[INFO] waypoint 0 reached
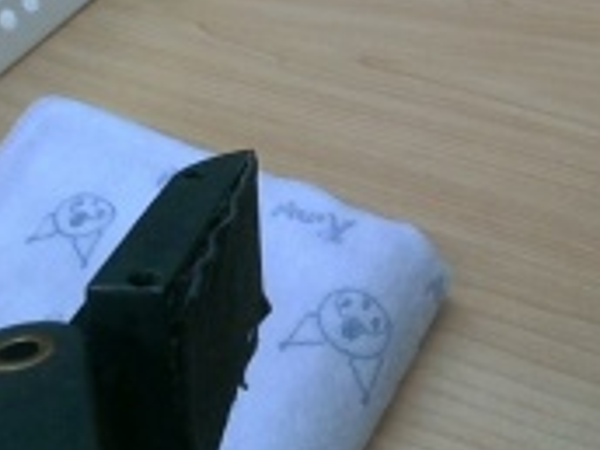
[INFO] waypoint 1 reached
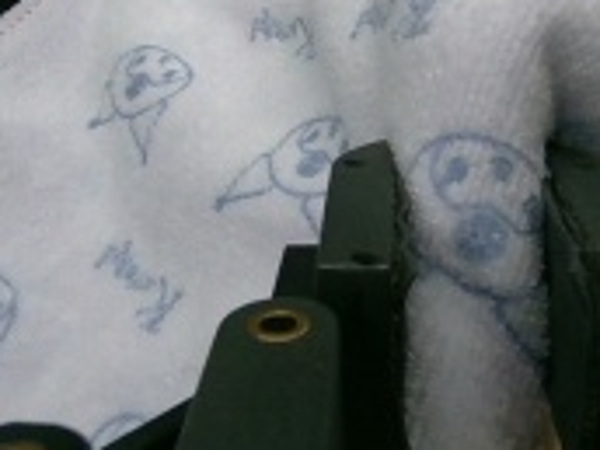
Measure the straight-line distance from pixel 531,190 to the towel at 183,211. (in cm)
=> The distance is about 6.4 cm.
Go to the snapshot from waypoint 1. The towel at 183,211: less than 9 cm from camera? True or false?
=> False.
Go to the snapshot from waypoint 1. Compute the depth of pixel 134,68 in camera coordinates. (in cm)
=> It's 16.4 cm away.
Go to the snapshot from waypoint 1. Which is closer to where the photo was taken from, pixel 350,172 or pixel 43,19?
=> The closer one is pixel 350,172.
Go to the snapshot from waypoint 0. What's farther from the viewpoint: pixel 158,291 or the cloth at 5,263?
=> The cloth at 5,263 is the more distant one.
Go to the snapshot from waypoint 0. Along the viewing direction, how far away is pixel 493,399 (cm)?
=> It's about 21.2 cm away.
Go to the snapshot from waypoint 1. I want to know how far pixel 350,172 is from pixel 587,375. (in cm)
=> Just about 3.6 cm.
